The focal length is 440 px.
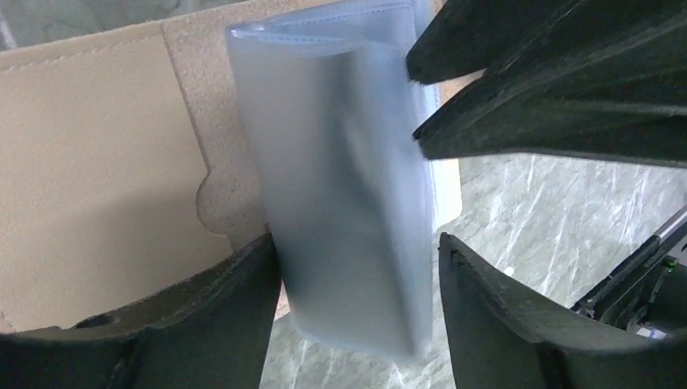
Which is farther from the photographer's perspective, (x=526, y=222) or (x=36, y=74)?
(x=526, y=222)

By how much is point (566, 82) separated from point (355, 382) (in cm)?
16.0

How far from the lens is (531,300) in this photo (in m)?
0.09

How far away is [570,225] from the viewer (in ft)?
0.90

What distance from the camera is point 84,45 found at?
4.35 inches

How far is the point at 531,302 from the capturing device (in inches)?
3.32

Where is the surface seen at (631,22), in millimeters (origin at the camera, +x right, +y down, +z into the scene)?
(51, -30, 72)

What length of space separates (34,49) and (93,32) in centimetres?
1.3

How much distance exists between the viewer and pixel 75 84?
0.367 ft

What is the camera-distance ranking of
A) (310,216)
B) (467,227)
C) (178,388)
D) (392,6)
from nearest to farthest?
(178,388) < (310,216) < (392,6) < (467,227)

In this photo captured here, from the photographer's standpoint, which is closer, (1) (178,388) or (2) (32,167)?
(1) (178,388)

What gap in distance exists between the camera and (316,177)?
0.12m

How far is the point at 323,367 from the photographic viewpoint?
0.614ft

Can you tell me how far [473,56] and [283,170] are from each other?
0.07 metres

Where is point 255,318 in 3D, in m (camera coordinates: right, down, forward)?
(-0.023, 0.033, 0.121)

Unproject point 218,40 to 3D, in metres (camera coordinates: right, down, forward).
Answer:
(-0.035, -0.044, 0.127)

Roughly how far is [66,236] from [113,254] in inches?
0.49

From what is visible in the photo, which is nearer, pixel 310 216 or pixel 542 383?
pixel 542 383

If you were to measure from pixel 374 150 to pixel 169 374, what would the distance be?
0.07 metres

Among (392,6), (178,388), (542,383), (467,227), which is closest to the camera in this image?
(542,383)

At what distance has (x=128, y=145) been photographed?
122 millimetres

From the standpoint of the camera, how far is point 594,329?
0.07 meters

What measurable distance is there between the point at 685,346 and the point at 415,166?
0.337 ft
